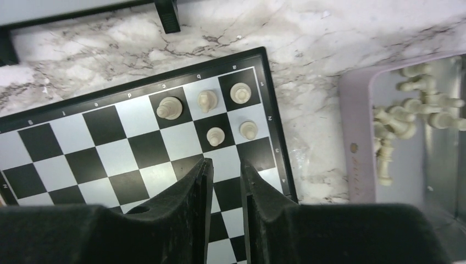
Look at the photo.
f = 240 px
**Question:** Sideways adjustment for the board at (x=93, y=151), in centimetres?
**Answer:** left 13

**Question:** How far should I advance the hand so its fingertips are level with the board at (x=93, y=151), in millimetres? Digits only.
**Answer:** 48

